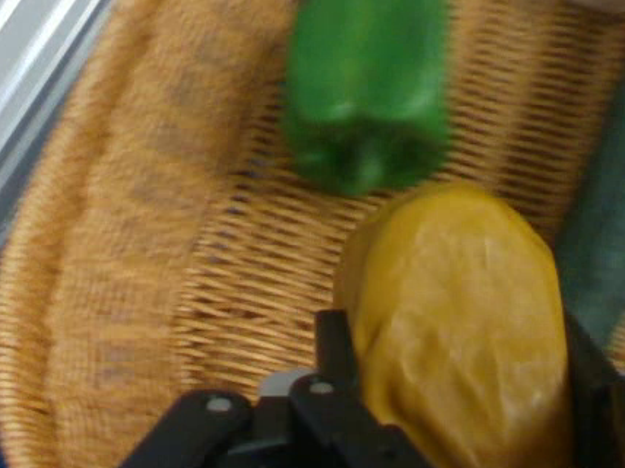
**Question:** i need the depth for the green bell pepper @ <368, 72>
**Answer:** Approximately 30.9 centimeters

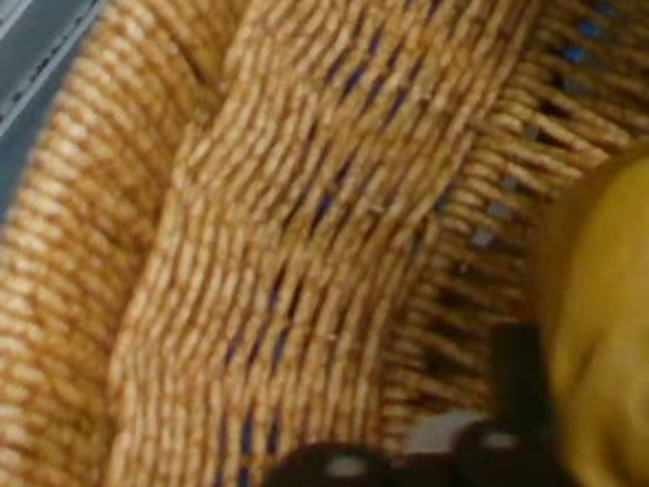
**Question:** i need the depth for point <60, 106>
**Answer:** Approximately 18.4 centimeters

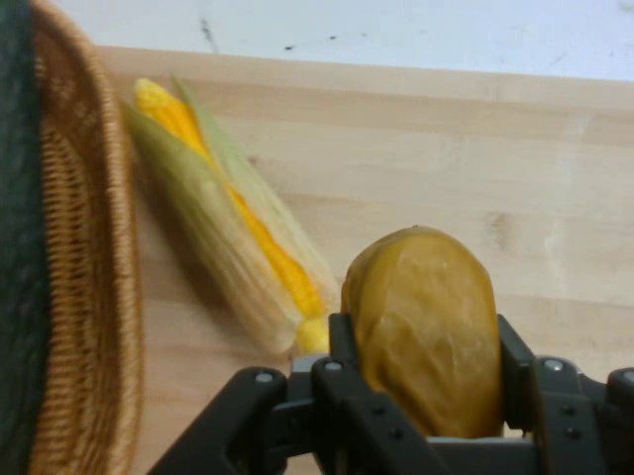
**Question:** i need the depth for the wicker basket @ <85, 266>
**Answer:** Approximately 35.0 centimeters

